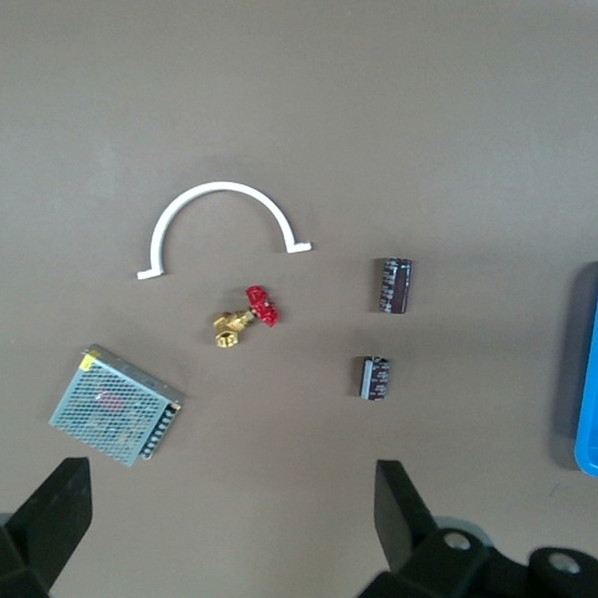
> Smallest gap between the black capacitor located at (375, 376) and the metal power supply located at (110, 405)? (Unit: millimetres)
210 mm
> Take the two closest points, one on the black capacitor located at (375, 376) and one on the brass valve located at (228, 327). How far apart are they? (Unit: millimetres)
112 mm
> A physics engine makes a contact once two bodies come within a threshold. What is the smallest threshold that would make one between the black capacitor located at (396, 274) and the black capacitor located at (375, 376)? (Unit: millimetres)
55 mm
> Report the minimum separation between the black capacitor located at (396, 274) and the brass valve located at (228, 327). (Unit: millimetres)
117 mm
